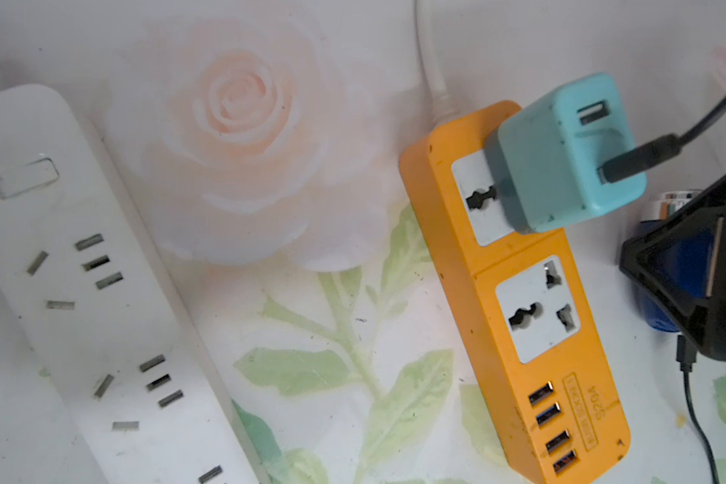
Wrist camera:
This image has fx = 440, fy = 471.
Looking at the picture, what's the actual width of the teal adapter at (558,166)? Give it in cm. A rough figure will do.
5
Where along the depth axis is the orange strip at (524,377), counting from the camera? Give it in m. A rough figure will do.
0.19
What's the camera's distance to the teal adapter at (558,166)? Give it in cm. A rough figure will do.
14
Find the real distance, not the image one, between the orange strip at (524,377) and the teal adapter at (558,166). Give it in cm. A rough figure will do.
8
